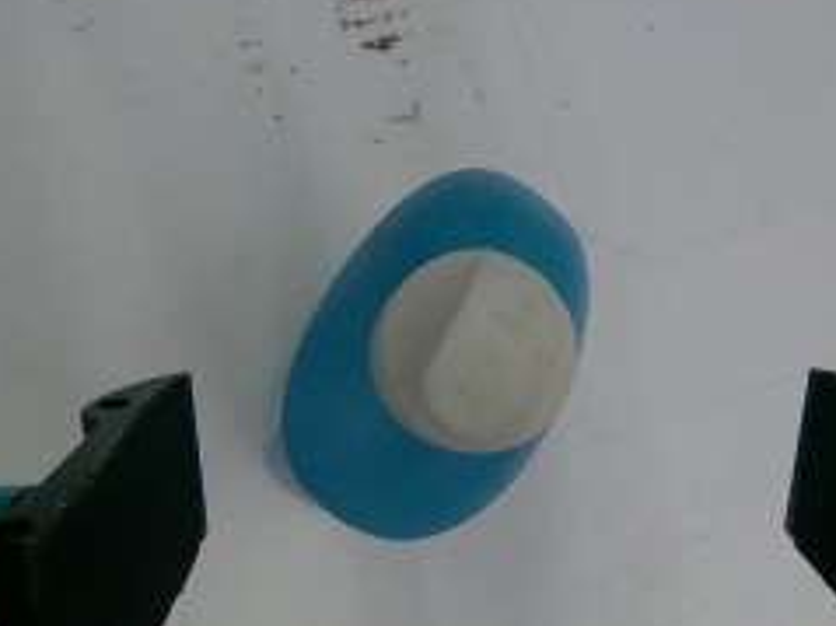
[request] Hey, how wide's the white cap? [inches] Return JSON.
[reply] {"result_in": 1.2}
